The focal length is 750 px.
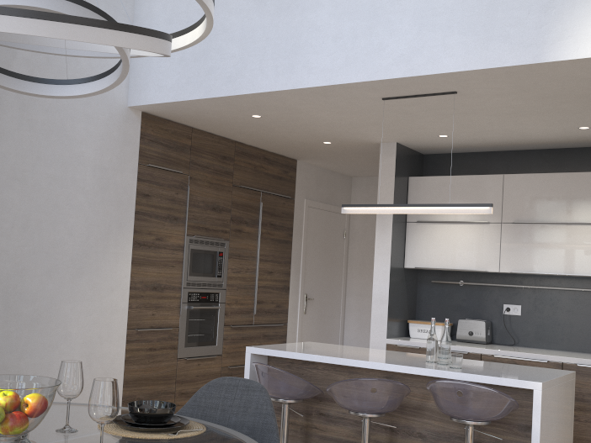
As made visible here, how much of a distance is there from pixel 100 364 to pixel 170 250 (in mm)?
1088

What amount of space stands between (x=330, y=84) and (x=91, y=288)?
2198mm

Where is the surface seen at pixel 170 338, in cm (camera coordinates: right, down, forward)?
(-100, 94, 593)

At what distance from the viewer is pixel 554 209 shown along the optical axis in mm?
5871

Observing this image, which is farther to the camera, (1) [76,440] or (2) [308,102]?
(2) [308,102]

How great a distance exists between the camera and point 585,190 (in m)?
5.76

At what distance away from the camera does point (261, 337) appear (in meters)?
7.02

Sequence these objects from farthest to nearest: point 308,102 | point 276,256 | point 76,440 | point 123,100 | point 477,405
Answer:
point 276,256, point 123,100, point 308,102, point 477,405, point 76,440

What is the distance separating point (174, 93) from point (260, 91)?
742 millimetres

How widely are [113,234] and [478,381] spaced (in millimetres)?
2814

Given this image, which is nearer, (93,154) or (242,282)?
(93,154)

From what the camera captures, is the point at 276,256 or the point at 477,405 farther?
the point at 276,256

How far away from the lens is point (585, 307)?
598 centimetres

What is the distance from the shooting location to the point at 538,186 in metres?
5.95

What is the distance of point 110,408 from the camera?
78.0 inches

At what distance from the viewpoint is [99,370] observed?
5288 mm

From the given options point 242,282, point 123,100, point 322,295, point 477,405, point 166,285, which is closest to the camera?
point 477,405

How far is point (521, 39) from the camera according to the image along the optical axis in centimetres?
402

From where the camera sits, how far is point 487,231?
613 cm

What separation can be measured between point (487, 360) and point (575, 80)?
239cm

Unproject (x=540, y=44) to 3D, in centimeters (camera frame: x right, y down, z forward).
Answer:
(128, -93, 396)

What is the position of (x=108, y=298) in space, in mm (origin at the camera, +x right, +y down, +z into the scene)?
(-1355, 560, 5354)

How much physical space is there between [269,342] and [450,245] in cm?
202
